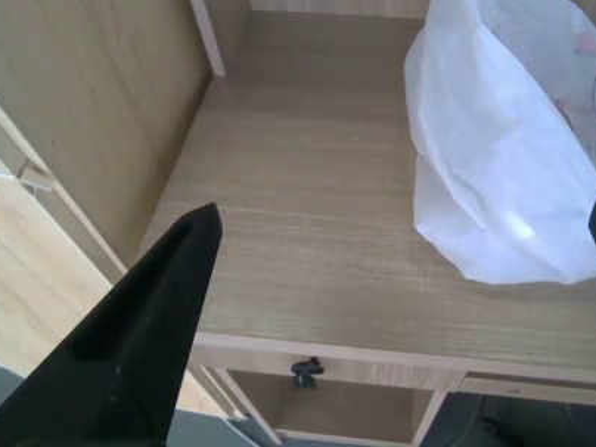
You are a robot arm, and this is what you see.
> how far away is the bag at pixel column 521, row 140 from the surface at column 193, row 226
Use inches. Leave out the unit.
12.5
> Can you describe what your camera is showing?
I'm looking down at a wooden shelf or desktop with a white plastic bag on its right side, an open compartment below it, and a black gripper finger at the left.
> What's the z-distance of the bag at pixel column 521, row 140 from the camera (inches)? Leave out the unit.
14.2
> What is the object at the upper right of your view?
A white plastic bag.
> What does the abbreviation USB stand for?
Universal Serial Bus.
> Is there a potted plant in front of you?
No, there isn't.
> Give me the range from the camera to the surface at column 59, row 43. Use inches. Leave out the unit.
15.3
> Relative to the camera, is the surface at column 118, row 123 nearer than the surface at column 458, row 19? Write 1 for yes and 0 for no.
0
